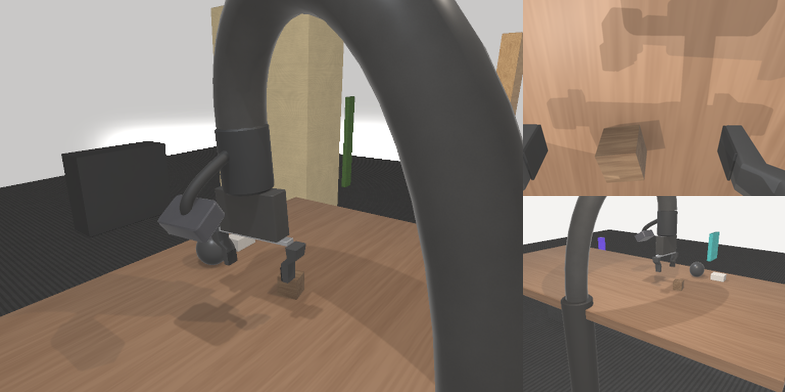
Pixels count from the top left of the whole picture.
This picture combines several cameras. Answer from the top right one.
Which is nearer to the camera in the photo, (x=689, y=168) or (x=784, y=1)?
(x=784, y=1)

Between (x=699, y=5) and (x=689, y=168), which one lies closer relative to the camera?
(x=699, y=5)

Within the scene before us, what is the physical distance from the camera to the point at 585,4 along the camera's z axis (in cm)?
14.2

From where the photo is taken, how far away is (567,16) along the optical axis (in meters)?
0.146

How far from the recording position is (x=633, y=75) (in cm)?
16.8

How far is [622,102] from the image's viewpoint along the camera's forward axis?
0.182 m

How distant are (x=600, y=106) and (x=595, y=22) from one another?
6.4 centimetres

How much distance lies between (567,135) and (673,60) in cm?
11.1

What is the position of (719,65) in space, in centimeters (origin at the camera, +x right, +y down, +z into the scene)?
(4.3, -2.1, 16.1)

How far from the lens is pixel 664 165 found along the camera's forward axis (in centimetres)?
22.0

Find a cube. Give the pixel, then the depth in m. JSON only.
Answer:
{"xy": [622, 154], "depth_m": 0.170}

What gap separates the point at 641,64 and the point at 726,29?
58 mm

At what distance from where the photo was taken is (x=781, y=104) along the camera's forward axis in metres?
0.177

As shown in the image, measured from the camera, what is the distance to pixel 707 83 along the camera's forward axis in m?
0.169

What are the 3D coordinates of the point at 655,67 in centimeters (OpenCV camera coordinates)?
(0.1, -2.1, 16.3)

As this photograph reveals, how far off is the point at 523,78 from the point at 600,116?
6.3 cm

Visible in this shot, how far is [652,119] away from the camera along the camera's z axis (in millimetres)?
190
